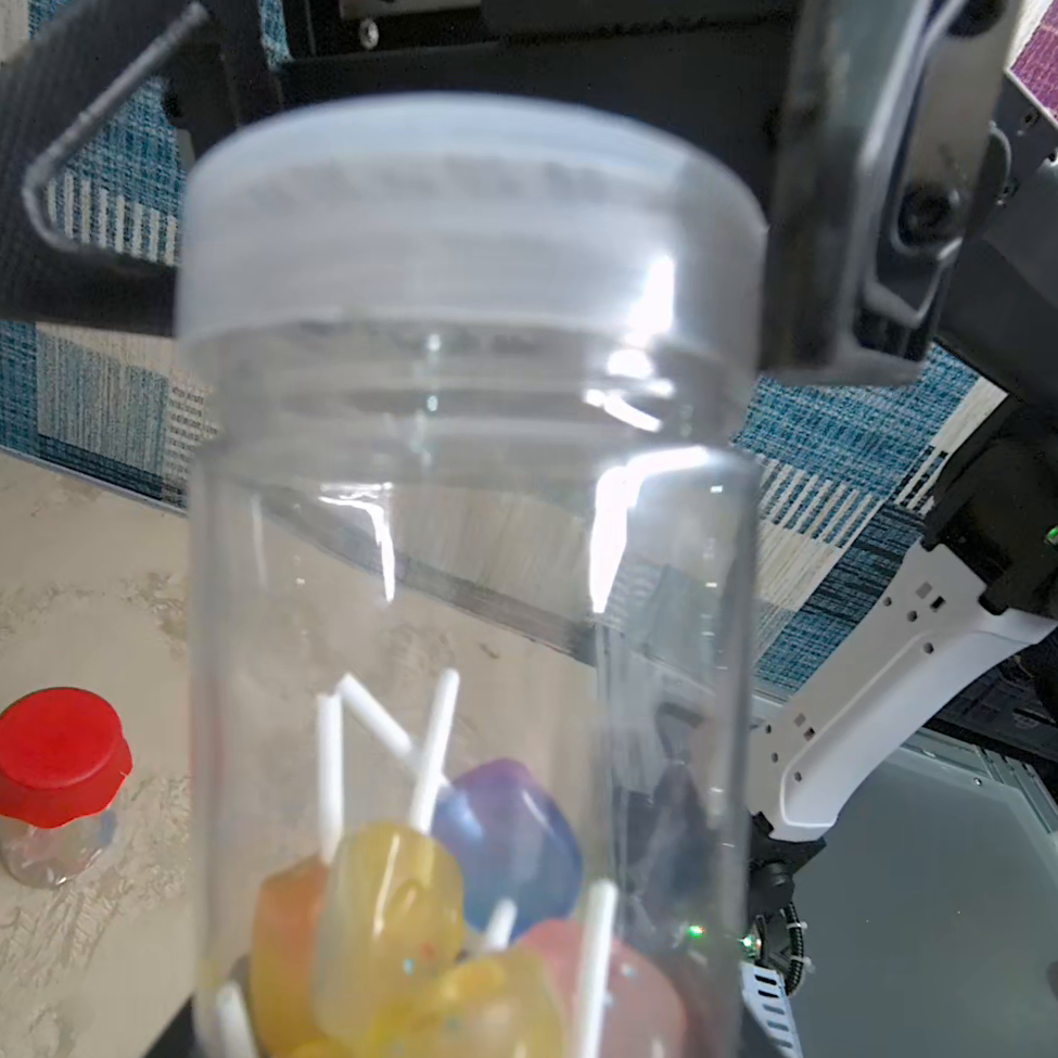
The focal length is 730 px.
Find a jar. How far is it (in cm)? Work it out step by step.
Position in the image: (55, 768)
Endpoints: (36, 691), (83, 869)
Span in pixels = √((83 - 36)² + (869 - 691)²) = 184 px
Physical span ≈ 10.7 cm
Depth = focal length · physical span / span in pixels = 730 · 10.7 / 184 = 42.5 cm
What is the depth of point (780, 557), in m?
0.75
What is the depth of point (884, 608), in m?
0.42
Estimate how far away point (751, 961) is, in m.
0.56
